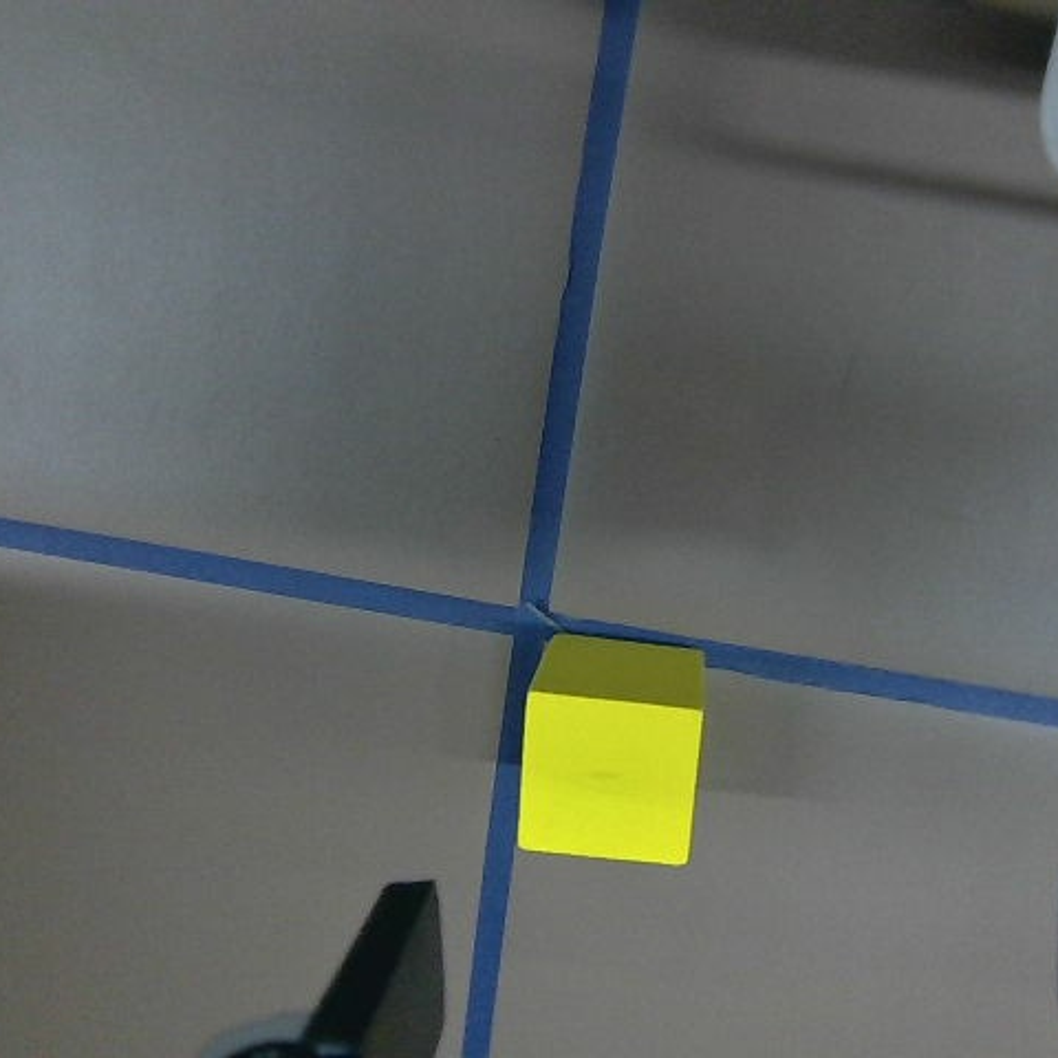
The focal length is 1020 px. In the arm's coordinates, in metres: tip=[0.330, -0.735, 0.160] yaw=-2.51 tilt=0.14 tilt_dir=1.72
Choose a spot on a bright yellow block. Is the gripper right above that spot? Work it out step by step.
Bright yellow block: at (607, 761)
Going straight down, the gripper lands at: (738, 601)
Gap right in the image ≈ -0.038 m
Gap up in the image ≈ -0.038 m
Image right, in the arm's axes = (cos(yaw), sin(yaw)) = (cos(-2.51), sin(-2.51)) = (-0.807, -0.590)
Image up, in the arm's axes = (-sin(yaw), cos(yaw)) = (0.590, -0.807)
Move = gap right · image right + gap up · image up = -0.038 · (-0.807, -0.590) + (-0.038) · (0.590, -0.807) = (0.008, 0.053) m
Target = tip + move = (0.330, -0.735) + (0.008, 0.053) = (0.338, -0.682) m
Length of the move = √(0.008² + 0.053²) = 0.054 m
Lined up (within 0.02 m)? 0.054 ≥ 0.02, so no
